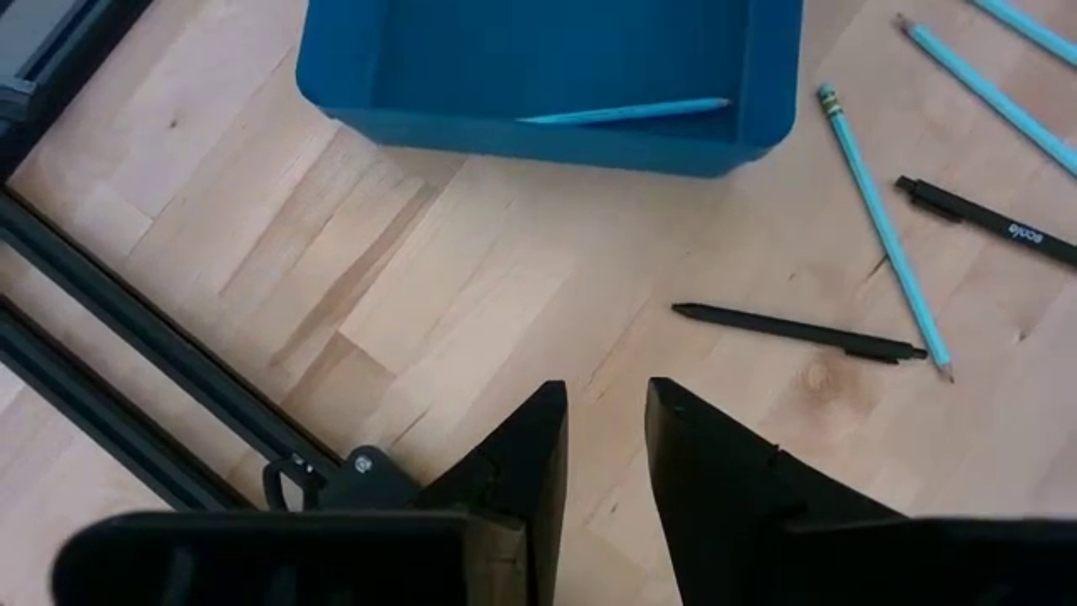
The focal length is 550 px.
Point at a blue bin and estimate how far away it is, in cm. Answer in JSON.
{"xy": [424, 69], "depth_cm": 34.8}
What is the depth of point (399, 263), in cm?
33.9
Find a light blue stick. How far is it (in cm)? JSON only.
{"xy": [1027, 27], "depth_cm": 32.8}
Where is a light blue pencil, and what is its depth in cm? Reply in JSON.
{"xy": [828, 98], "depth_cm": 32.8}
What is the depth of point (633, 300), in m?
0.33
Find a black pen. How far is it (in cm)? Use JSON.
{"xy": [872, 347], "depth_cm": 31.0}
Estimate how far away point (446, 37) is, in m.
0.35
